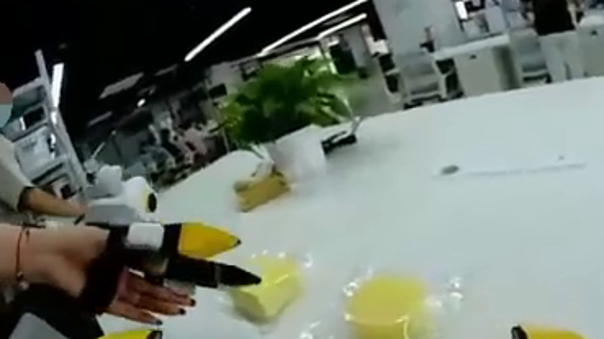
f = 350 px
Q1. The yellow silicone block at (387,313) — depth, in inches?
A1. approx. 11.4 inches

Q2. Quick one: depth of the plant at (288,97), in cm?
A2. approx. 85.9 centimetres

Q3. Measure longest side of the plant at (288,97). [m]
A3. approx. 0.338 metres

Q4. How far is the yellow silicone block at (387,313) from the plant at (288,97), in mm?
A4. approx. 678 millimetres

